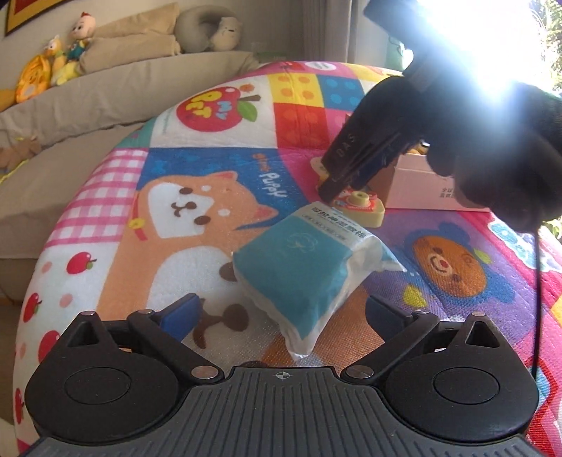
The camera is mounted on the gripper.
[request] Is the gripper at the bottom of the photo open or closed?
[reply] The gripper is open.
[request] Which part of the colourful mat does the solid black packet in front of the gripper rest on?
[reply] The packet is teal and white, not black.
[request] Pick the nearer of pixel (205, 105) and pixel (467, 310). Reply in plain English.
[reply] Pretty sure it's pixel (467, 310).
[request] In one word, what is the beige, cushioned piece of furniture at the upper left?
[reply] Sofa
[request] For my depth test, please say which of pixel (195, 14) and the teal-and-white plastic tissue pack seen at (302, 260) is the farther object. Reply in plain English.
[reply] My answer is pixel (195, 14).
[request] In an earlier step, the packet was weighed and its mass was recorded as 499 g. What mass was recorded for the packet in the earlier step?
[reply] 499 g
